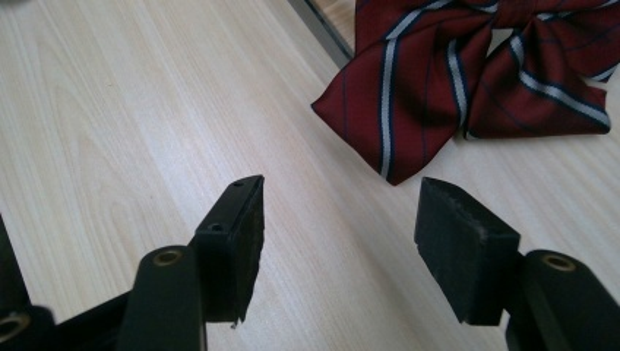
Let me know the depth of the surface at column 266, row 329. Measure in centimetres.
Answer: 16.7 cm.
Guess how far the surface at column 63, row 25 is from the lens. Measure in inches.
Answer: 8.7 in.
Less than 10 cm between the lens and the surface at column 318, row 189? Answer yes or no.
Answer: No.
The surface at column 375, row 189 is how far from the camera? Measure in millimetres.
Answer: 171 mm.
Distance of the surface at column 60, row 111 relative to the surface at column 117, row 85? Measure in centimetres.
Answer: 4.3 cm.
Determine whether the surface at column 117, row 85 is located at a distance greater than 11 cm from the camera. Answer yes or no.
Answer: Yes.
